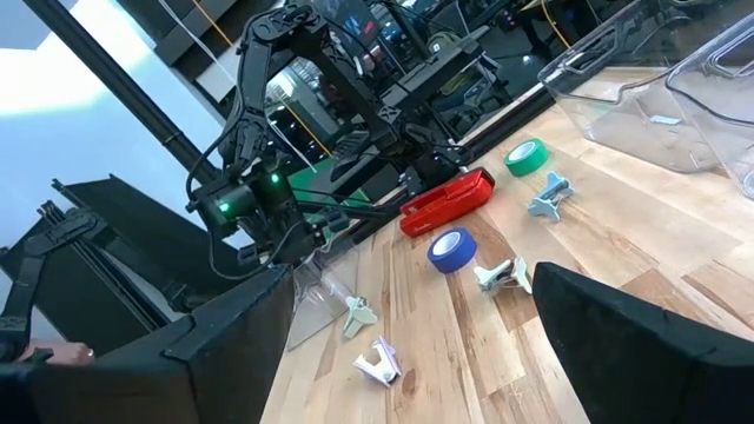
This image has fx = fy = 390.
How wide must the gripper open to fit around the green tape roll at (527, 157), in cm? around 5.9 centimeters
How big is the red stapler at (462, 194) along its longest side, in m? around 0.169 meters
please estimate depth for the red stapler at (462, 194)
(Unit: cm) around 57.9 centimeters
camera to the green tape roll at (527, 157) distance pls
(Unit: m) around 0.550 meters
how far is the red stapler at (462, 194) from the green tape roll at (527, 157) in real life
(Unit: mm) around 106 millimeters
